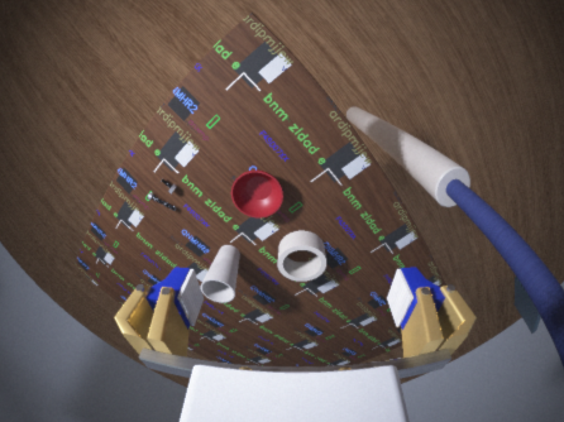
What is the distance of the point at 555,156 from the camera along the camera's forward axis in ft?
3.633

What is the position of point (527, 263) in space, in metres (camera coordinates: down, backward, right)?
(0.063, -0.181, 0.294)

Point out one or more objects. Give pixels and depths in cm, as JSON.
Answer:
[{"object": "bowl", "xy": [257, 193], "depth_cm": 44.8}, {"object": "bolt", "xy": [161, 201], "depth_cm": 45.9}, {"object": "cup", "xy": [221, 273], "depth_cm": 43.4}]

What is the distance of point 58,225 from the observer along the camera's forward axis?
174.9cm

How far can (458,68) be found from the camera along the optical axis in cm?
98.5

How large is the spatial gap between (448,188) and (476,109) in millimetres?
1271

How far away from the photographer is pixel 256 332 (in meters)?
0.697

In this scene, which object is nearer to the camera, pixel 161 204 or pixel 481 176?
pixel 161 204

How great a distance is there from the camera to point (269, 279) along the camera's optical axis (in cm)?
56.6

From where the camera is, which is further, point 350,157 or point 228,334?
point 228,334

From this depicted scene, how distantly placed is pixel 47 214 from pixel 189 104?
261.7 cm

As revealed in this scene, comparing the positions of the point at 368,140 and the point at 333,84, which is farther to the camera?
the point at 368,140

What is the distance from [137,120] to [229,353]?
1.372 metres

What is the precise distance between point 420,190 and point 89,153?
91.57 inches

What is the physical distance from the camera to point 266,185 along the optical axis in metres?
0.438

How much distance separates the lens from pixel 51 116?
3.960 feet

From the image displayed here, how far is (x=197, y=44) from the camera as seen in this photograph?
1041mm

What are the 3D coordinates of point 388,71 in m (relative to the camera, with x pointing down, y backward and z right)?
(-0.744, -1.063, 0.560)
